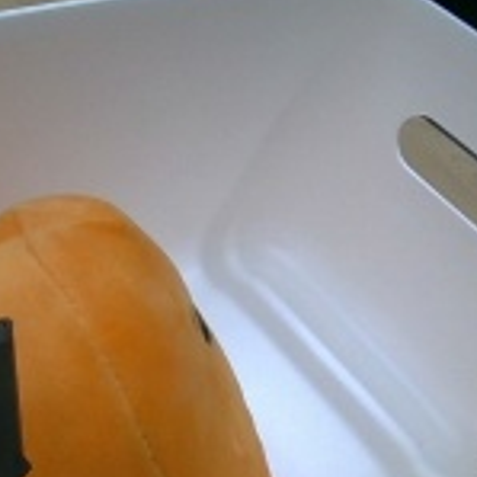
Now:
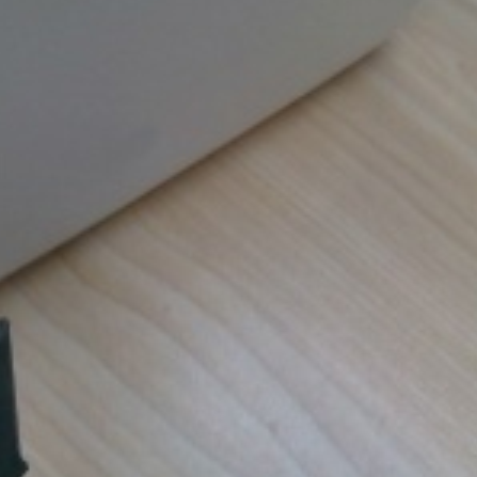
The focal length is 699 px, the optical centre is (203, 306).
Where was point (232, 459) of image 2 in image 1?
out of view
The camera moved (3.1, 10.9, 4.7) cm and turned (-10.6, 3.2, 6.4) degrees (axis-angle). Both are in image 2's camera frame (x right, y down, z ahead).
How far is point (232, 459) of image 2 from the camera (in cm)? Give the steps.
Match in image 1: out of view, so can't triangulate
Depth by eye ≈ 18.1 cm
